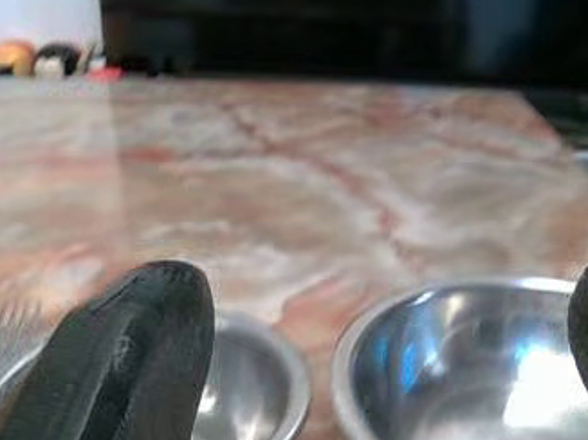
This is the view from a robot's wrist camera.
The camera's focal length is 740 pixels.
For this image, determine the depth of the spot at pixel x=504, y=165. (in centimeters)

67.7 centimeters

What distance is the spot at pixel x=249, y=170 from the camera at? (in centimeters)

65.1 centimeters

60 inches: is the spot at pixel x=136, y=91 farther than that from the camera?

no

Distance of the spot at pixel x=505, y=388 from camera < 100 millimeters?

no

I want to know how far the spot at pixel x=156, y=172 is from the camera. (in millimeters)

644 millimeters

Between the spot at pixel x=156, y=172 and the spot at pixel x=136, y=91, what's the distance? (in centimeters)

34.6 centimeters

